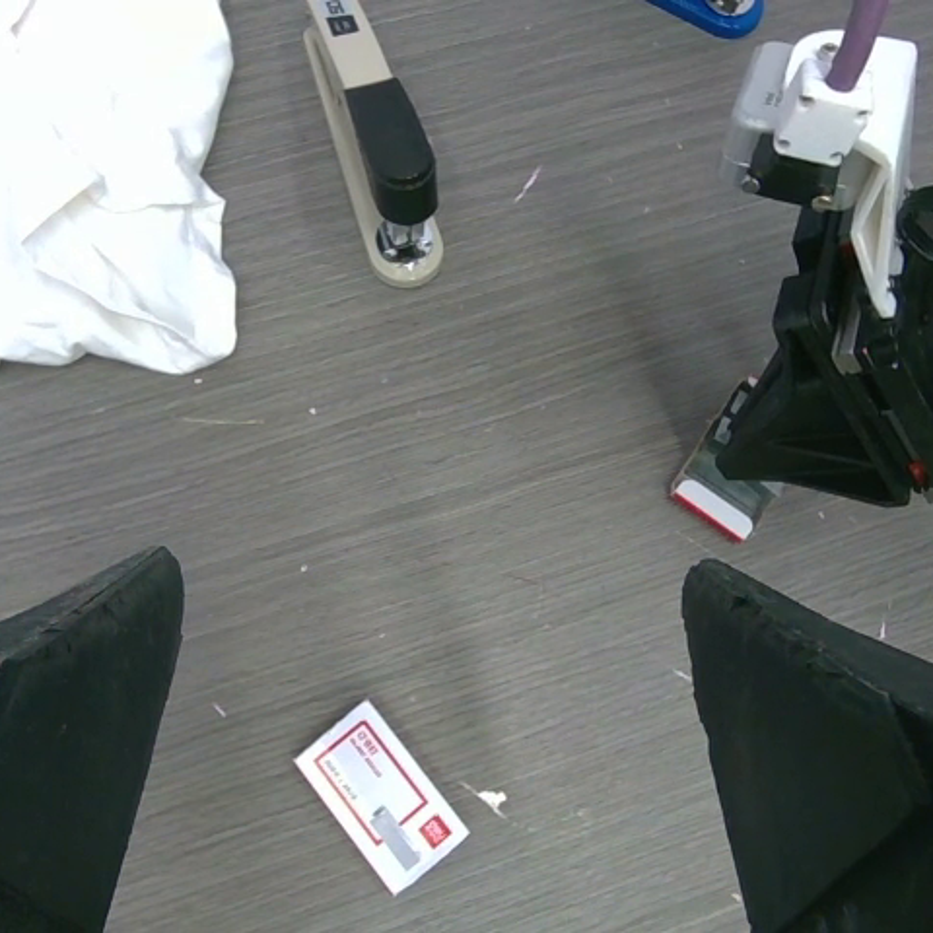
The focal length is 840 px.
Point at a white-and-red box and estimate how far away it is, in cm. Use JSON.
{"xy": [391, 811], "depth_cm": 33.8}
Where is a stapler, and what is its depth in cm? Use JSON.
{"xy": [387, 160], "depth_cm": 34.7}
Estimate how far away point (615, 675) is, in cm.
36.6
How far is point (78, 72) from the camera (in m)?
0.39
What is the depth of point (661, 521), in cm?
38.3
